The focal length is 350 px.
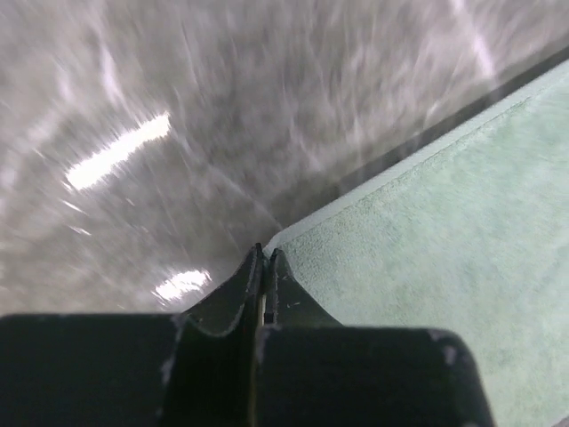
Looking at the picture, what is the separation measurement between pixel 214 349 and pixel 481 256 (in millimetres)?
186

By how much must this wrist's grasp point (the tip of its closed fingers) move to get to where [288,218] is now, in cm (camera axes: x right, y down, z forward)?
(0.8, -1.6, 1.2)

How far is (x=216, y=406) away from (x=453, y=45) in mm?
168

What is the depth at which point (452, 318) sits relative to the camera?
0.20 metres

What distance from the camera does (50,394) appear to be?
0.097 feet

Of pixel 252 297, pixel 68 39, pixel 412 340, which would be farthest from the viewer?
pixel 68 39

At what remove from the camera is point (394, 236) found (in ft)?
0.58

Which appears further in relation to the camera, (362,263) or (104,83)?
(362,263)

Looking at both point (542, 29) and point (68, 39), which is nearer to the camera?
point (68, 39)

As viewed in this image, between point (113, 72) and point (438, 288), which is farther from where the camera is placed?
point (438, 288)

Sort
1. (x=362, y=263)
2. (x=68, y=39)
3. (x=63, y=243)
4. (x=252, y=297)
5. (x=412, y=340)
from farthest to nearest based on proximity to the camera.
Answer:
(x=362, y=263)
(x=63, y=243)
(x=68, y=39)
(x=252, y=297)
(x=412, y=340)

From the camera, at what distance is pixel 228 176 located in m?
0.15

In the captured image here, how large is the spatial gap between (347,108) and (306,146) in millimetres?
24

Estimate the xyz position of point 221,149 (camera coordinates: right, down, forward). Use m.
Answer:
(-0.026, -0.028, 0.145)

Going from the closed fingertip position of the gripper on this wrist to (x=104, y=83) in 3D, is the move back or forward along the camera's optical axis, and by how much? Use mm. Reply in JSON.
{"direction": "back", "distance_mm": 21}

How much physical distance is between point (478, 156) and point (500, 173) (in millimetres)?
17

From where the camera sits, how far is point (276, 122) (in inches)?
5.77

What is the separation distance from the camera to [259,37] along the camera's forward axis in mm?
135

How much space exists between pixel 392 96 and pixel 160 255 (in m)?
0.12

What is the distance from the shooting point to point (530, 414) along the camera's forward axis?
0.23 meters

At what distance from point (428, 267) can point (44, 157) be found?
183 millimetres

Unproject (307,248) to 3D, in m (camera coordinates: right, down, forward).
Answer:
(0.012, 0.016, 0.169)

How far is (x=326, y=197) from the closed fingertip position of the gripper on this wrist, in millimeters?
39

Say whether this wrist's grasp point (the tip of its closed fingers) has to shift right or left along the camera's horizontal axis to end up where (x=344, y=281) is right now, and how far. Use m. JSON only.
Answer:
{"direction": "right", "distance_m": 0.037}

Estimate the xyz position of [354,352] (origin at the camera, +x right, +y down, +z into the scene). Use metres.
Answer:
(0.007, 0.013, 0.032)

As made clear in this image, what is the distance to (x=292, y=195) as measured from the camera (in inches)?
6.24

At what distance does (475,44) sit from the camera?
155 millimetres
